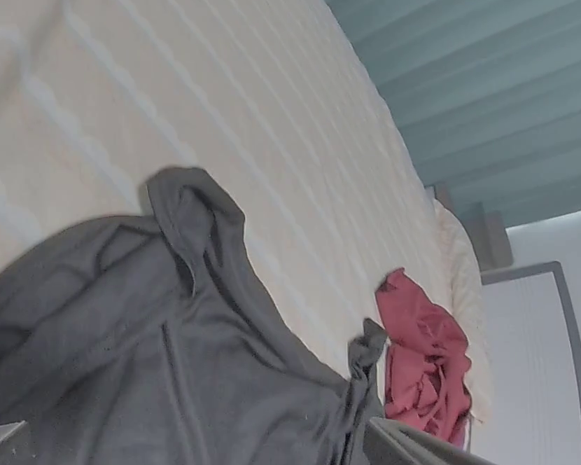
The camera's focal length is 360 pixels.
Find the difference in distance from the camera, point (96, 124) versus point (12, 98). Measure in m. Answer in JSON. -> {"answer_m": 0.053}
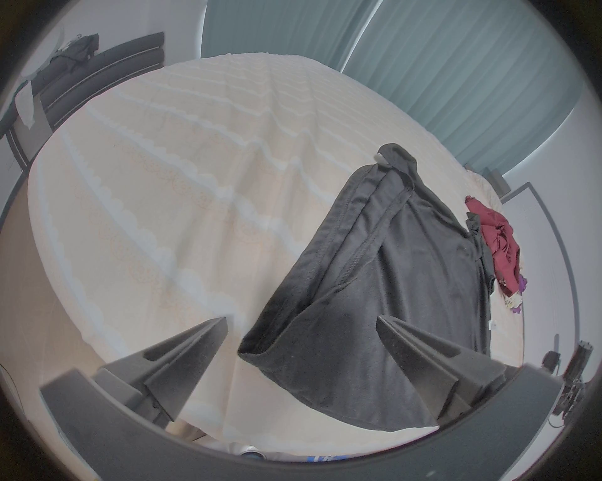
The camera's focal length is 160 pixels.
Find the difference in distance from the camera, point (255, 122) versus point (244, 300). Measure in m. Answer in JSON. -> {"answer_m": 0.088}
